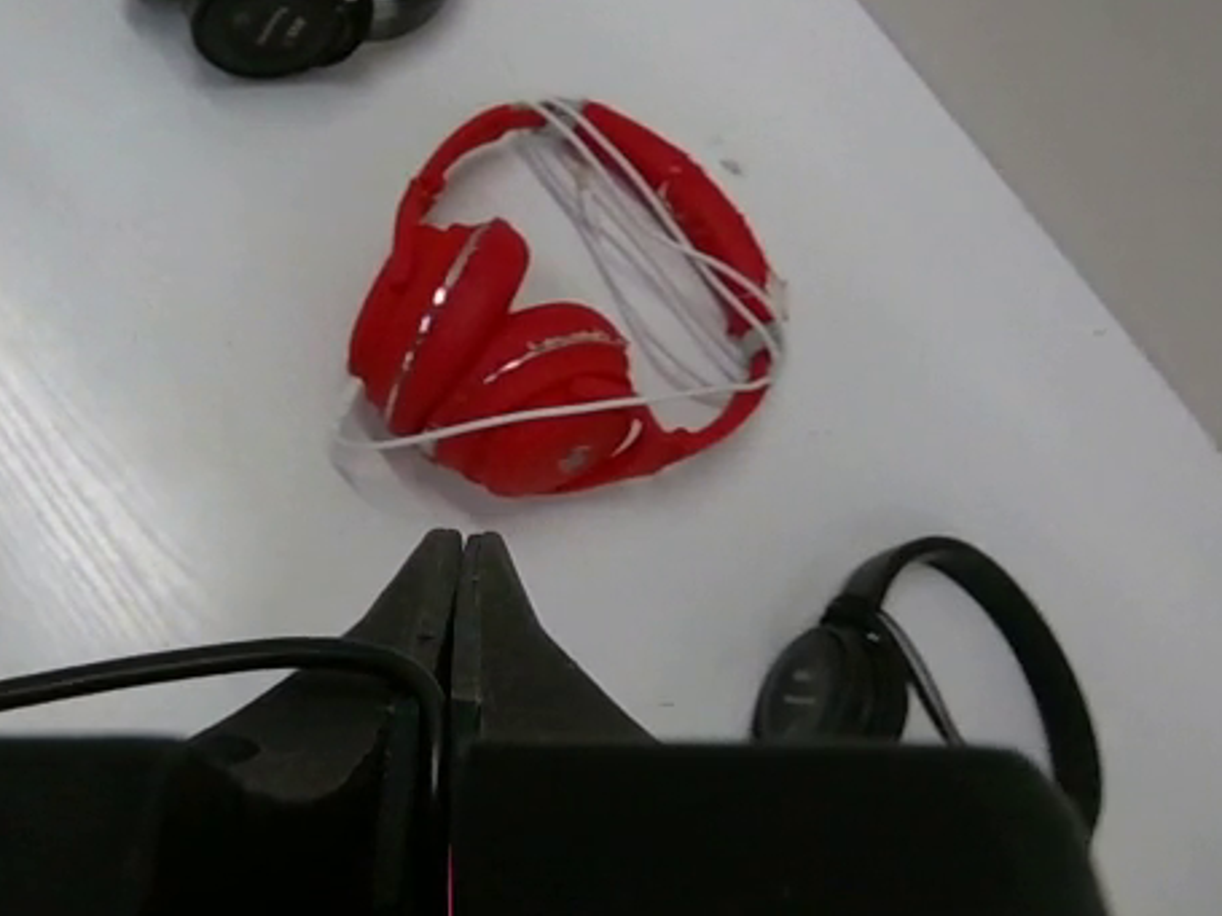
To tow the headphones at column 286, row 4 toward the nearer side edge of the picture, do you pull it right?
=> no
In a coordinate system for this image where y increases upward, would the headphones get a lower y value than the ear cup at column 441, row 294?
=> no
